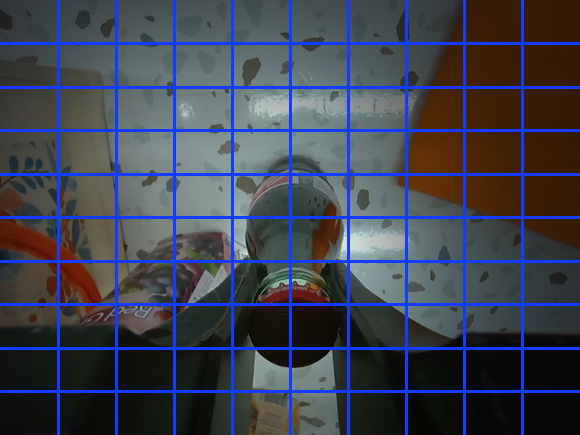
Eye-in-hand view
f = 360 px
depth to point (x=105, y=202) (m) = 0.339
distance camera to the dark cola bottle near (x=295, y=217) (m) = 0.170
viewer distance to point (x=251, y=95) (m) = 0.320
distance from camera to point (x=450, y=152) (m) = 0.307
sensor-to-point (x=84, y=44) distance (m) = 0.309
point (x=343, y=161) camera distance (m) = 0.336
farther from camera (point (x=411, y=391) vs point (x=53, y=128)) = point (x=53, y=128)
